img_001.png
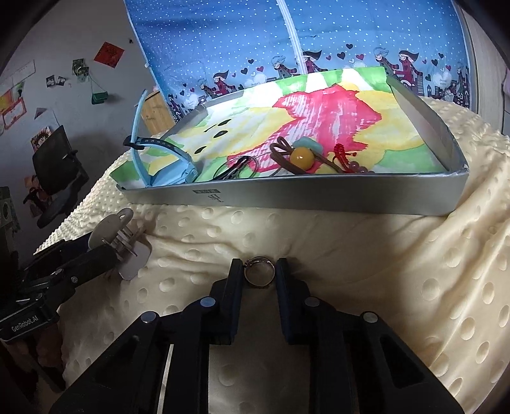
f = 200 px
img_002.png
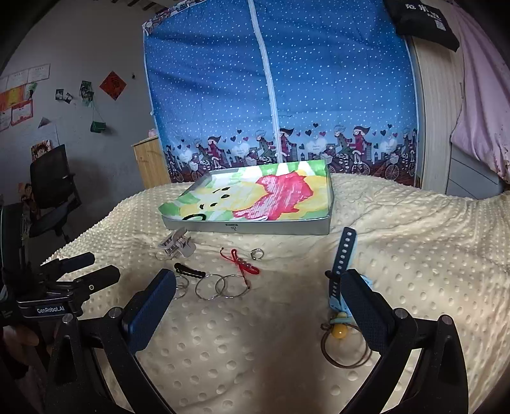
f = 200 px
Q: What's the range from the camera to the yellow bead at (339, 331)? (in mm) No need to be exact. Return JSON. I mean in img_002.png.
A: {"value_mm": 165}
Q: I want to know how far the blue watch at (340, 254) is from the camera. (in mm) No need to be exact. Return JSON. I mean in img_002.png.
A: {"value_mm": 178}
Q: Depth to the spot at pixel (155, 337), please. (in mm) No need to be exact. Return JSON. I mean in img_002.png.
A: {"value_mm": 179}
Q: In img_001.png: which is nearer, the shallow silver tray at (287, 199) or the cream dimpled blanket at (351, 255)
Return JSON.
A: {"value": "cream dimpled blanket"}
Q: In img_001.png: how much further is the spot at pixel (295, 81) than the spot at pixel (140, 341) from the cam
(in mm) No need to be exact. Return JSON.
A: {"value_mm": 206}
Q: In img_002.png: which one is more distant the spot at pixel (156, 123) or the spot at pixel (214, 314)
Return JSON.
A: {"value": "spot at pixel (156, 123)"}
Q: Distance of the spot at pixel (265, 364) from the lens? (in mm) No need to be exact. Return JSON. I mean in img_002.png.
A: {"value_mm": 151}
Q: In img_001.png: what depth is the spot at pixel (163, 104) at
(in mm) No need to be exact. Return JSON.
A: {"value_mm": 1089}
